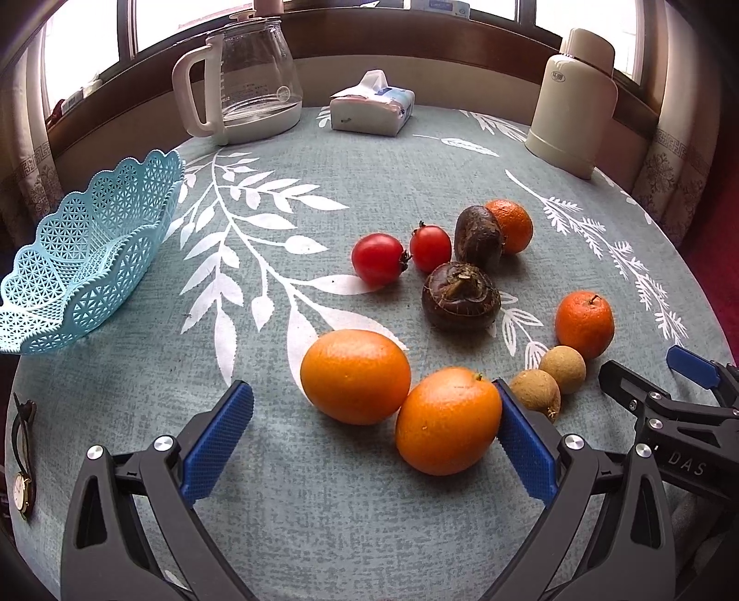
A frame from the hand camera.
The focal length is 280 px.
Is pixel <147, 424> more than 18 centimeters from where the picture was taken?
No
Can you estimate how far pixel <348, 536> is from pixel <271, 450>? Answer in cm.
Approximately 4.7 centimeters
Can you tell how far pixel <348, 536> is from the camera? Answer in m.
Approximately 0.081 meters
